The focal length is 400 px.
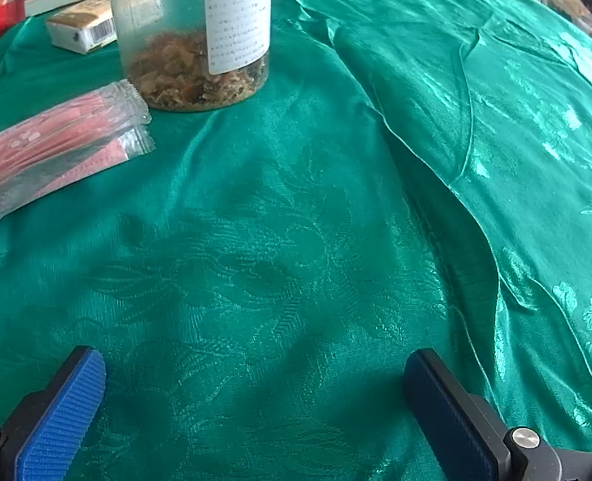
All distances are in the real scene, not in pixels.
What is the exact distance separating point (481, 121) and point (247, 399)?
189 millimetres

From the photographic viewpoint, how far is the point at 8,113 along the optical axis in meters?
0.183

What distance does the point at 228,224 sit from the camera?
0.474 feet

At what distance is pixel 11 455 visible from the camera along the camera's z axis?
0.184ft

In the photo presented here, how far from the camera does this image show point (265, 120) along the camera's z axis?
0.184 m

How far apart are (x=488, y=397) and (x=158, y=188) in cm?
14.1

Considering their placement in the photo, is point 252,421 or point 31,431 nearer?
point 31,431

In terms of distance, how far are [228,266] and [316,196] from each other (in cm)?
4.6

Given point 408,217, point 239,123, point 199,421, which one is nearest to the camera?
point 199,421

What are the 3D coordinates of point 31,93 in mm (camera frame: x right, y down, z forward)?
(-159, -92, 196)

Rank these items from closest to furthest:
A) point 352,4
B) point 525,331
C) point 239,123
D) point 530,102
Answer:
point 525,331, point 239,123, point 530,102, point 352,4

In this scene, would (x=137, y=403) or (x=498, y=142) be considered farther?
(x=498, y=142)

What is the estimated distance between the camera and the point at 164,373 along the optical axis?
109mm

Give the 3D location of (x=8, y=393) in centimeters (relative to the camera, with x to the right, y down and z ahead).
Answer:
(-8.9, 4.9, 9.6)

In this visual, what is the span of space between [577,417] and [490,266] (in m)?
0.065

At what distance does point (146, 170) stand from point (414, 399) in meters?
0.133

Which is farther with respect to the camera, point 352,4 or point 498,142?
point 352,4

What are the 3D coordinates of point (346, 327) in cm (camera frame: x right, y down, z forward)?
(1.6, 2.7, 12.3)

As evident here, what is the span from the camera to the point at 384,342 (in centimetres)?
12.1

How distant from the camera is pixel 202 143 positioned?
6.74 inches

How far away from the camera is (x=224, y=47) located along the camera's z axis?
0.166 meters

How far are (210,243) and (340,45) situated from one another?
0.564 feet

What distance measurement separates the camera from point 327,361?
11.6cm
